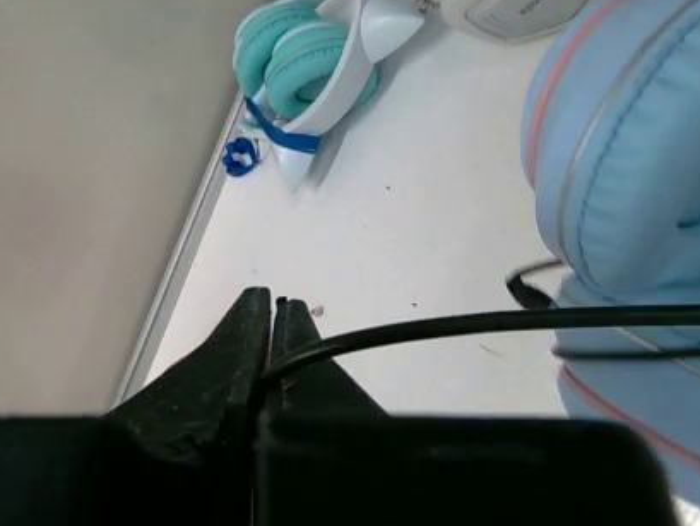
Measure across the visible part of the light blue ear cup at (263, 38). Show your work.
Real size ≈ 7.1 cm
Edges: (236, 71), (295, 2)
Size in the image = √((295 − 236)² + (71 − 2)²) = 91 px
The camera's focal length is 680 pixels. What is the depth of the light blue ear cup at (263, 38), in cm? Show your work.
Distance = focal length × real size ÷ size in the image = 680 × 7.1 ÷ 91 = 53.1 cm
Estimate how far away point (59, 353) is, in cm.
68.5
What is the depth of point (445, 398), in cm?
45.6
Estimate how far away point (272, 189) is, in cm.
60.2
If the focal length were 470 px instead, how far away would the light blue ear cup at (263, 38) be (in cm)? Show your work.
Distance = focal length × real size ÷ size in the image = 470 × 7.1 ÷ 91 = 36.7 cm
